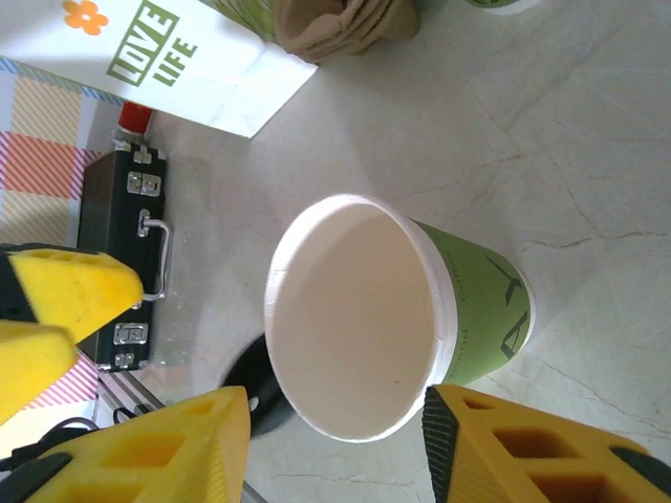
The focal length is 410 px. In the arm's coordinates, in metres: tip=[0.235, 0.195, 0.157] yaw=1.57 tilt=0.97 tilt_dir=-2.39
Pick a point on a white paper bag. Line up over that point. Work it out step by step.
White paper bag: at (171, 57)
Going straight down, the gripper lands at: (557, 364)
Offset right in the picture ~ -0.203 m
Offset up in the picture ~ 0.216 m
Picture right, in the arm's axes = (cos(yaw), sin(yaw)) = (cos(1.57), sin(1.57)) = (0.001, 1.000)
Picture up, in the arm's axes = (-sin(yaw), cos(yaw)) = (-1.000, 0.001)
Move = offset right * picture right + offset up * picture up = -0.203 * (0.001, 1.000) + 0.216 * (-1.000, 0.001) = (-0.216, -0.203) m
Target = tip + move = (0.235, 0.195) + (-0.216, -0.203) = (0.019, -0.008) m
Length of the move = sqrt((-0.216)**2 + (-0.203)**2) = 0.296 m
Lined up to begin with (within 0.02 m)? 0.296 >= 0.02, so no
